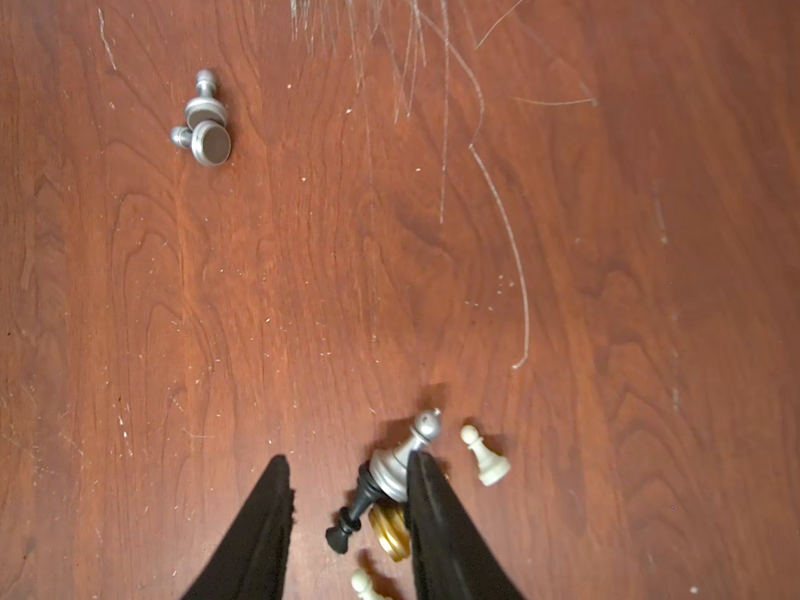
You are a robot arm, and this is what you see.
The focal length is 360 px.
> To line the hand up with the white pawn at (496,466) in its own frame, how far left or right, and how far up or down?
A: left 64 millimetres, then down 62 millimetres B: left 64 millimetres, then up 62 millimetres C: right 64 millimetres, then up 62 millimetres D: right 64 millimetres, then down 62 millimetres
D
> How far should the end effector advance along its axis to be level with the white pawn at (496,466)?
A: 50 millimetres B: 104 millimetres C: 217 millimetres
A
